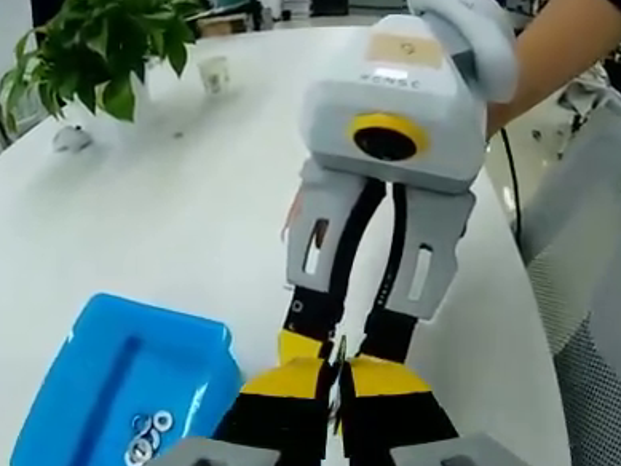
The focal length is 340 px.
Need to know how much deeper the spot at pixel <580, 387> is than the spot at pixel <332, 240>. ~3.0 cm
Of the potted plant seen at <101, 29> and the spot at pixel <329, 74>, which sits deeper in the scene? The potted plant seen at <101, 29>
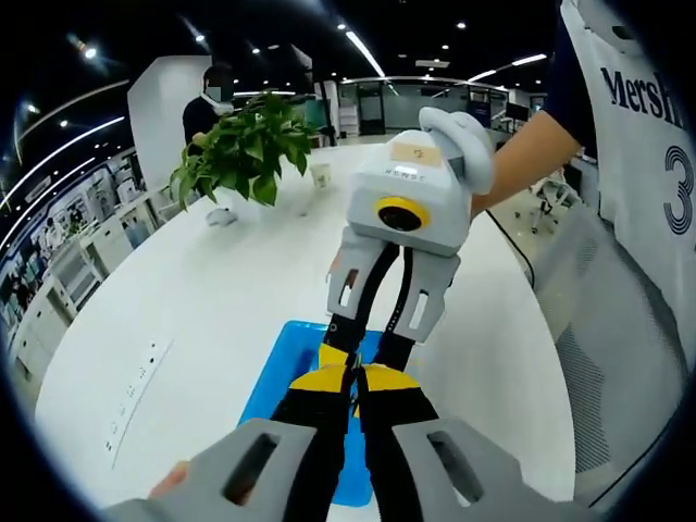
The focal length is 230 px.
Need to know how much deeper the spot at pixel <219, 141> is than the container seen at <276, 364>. ~20.7 cm
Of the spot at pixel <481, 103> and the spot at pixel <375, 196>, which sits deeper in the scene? The spot at pixel <481, 103>
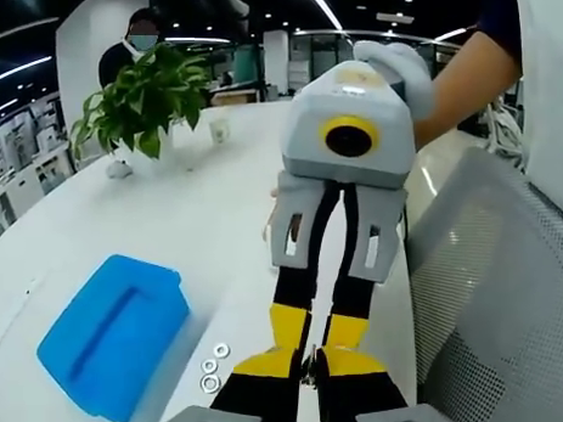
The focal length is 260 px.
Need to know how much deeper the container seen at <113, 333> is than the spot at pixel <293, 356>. ~12.6 cm
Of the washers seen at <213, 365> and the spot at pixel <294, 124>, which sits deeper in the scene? The washers seen at <213, 365>
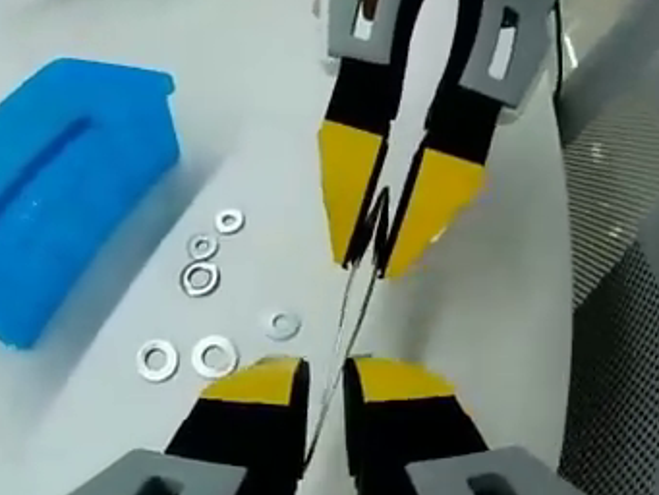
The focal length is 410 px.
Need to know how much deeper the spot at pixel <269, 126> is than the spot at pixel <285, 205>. ~3.9 cm
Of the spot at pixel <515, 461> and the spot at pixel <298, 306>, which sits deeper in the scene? The spot at pixel <298, 306>
